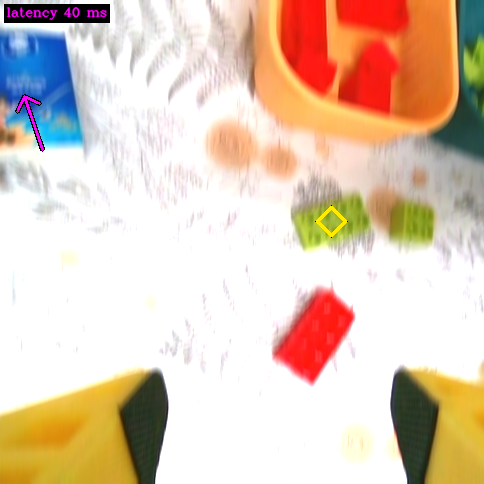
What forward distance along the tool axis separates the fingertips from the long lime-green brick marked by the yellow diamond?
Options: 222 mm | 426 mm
222 mm
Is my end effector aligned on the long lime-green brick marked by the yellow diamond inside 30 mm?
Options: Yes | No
No
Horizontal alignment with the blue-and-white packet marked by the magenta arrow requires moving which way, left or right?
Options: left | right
left
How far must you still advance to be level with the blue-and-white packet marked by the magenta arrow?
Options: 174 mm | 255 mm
174 mm
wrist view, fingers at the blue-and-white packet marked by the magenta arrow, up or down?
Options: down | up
up
